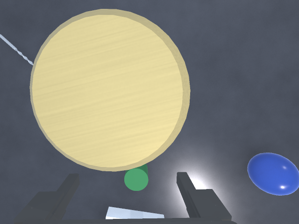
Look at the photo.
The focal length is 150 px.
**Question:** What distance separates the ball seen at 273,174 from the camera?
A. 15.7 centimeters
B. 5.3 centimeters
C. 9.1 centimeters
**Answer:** A. 15.7 centimeters

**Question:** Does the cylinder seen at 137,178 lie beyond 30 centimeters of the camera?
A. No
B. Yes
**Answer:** A. No

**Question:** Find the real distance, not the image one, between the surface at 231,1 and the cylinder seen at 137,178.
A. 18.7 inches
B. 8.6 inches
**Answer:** B. 8.6 inches

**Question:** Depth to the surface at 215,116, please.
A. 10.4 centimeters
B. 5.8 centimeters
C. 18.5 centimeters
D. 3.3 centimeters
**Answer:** C. 18.5 centimeters

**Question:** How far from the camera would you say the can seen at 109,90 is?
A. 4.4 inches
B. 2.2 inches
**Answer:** B. 2.2 inches

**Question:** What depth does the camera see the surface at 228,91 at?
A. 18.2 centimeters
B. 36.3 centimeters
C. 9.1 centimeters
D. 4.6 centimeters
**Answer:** A. 18.2 centimeters

